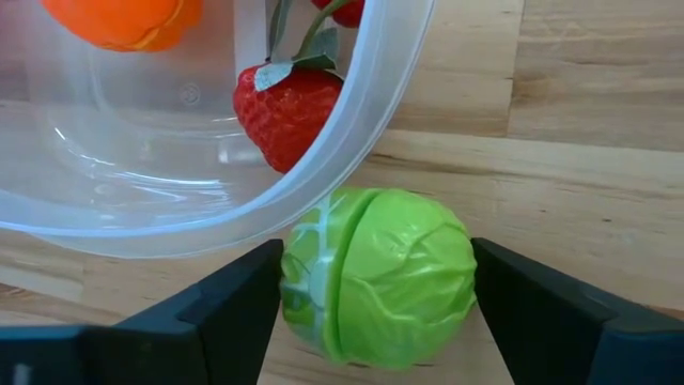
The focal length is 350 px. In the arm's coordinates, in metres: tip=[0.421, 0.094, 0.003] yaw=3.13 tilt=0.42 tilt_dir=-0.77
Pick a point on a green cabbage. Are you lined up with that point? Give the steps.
Green cabbage: pixel (376, 275)
Where the gripper would land: (382, 254)
Offset right in the picture ~ 0.004 m
Offset up in the picture ~ 0.002 m
Picture right, in the arm's axes = (cos(yaw), sin(yaw)) = (cos(3.13), sin(3.13)) = (-1.000, 0.012)
Picture up, in the arm's axes = (-sin(yaw), cos(yaw)) = (-0.012, -1.000)
Move = offset right * picture right + offset up * picture up = 0.004 * (-1.000, 0.012) + 0.002 * (-0.012, -1.000) = (-0.004, -0.002) m
Goal = tip + move = (0.421, 0.094) + (-0.004, -0.002) = (0.417, 0.092) m
Length of the move = sqrt((-0.004)**2 + (-0.002)**2) = 0.004 m
Lined up (within 0.02 m)? 0.004 < 0.02, so yes
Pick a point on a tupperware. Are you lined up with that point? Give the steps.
Tupperware: pixel (160, 214)
Where the gripper would land: (382, 254)
Offset right in the picture ~ -0.091 m
Offset up in the picture ~ 0.009 m
Picture right, in the arm's axes = (cos(yaw), sin(yaw)) = (cos(3.13), sin(3.13)) = (-1.000, 0.012)
Picture up, in the arm's axes = (-sin(yaw), cos(yaw)) = (-0.012, -1.000)
Move = offset right * picture right + offset up * picture up = -0.091 * (-1.000, 0.012) + 0.009 * (-0.012, -1.000) = (0.091, -0.010) m
Goal = tip + move = (0.421, 0.094) + (0.091, -0.010) = (0.512, 0.084) m
Length of the move = sqrt(0.091**2 + (-0.010)**2) = 0.092 m
Lined up (within 0.02 m)? 0.092 >= 0.02, so no
